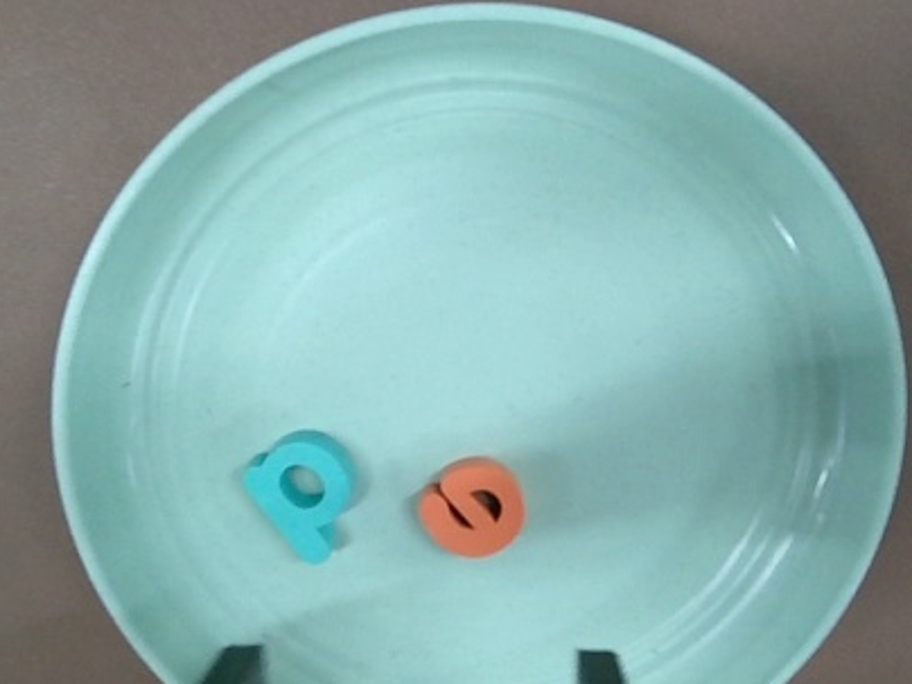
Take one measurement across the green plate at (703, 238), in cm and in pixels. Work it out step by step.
Physical size ~ 19.4 cm
Opposite edges: (84, 561), (873, 246)
Size in pixels = sqrt((873 - 84)**2 + (561 - 246)**2) = 850 px
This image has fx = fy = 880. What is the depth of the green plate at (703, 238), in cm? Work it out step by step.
Depth = focal length * physical size / size in pixels = 880 * 19.4 / 850 = 20.1 cm
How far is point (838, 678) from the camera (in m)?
0.254
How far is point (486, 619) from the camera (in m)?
0.240
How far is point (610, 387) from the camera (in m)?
0.223
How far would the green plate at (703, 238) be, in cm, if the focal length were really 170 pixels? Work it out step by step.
Depth = focal length * physical size / size in pixels = 170 * 19.4 / 850 = 3.9 cm
